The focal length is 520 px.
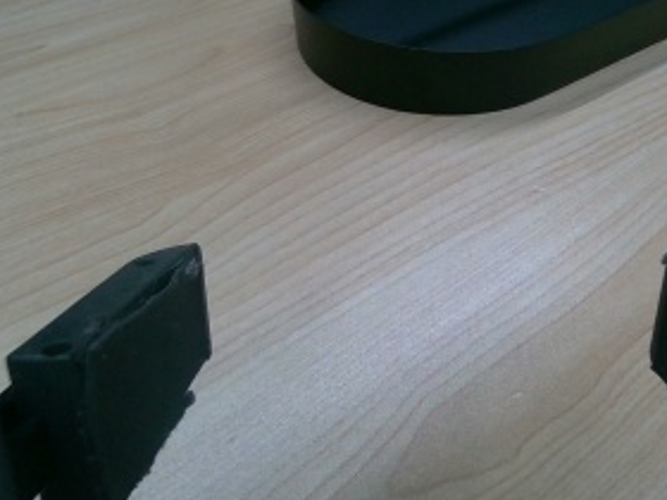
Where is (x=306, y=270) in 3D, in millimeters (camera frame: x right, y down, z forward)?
(-9, 7, 179)

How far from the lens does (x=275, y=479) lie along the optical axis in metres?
0.137

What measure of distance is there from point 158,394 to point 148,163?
0.158 m

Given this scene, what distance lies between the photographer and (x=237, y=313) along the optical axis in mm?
171

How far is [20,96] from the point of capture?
259mm

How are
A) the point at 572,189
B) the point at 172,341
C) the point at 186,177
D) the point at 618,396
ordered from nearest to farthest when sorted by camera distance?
the point at 172,341 → the point at 618,396 → the point at 572,189 → the point at 186,177

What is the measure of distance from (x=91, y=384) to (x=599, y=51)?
0.249m

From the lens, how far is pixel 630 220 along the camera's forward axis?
180mm

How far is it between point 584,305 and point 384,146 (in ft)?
0.336

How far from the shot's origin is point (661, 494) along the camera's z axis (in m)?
0.125

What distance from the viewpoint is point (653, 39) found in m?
0.247

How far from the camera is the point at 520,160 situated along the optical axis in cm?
20.5

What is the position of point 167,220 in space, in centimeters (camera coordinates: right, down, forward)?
(-6.1, -1.1, 19.9)

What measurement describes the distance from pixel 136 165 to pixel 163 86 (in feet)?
0.185

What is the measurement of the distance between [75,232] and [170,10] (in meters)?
0.169

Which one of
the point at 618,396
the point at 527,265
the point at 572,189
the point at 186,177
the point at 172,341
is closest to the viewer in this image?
the point at 172,341

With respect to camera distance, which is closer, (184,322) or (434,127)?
(184,322)

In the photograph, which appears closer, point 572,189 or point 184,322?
point 184,322

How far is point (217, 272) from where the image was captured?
18.2cm

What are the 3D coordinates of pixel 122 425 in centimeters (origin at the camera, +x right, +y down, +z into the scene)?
(-2.9, 2.4, 7.4)

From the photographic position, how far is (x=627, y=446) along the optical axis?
0.133 m

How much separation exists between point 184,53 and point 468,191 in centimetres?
17.0

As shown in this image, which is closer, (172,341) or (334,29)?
(172,341)
